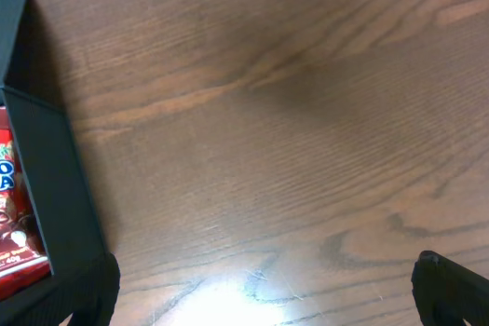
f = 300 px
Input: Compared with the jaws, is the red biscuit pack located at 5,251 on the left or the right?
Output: left
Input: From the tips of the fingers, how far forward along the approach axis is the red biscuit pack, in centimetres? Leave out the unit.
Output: 12
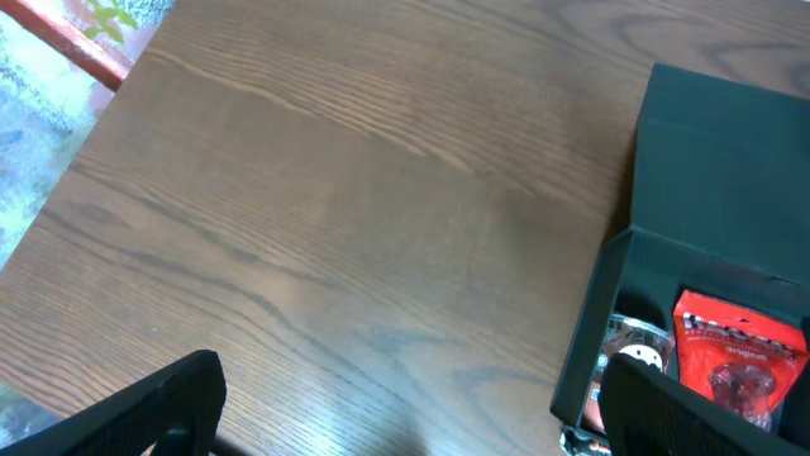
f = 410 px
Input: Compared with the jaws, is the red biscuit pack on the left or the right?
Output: right
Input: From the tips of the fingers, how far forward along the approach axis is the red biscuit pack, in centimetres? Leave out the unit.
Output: 21
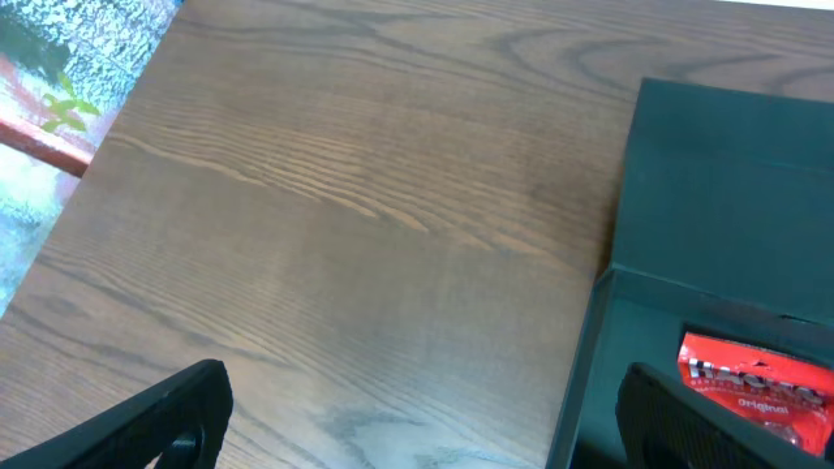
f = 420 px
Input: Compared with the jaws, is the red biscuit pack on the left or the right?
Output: right
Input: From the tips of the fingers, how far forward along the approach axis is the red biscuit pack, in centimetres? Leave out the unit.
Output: 17
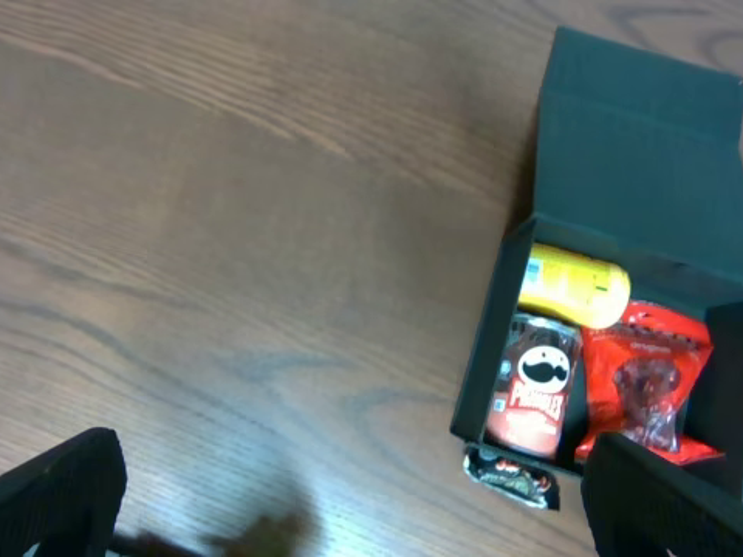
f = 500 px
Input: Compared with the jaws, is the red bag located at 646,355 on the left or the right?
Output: right
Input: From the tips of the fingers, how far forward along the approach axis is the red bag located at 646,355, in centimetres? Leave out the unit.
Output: 27
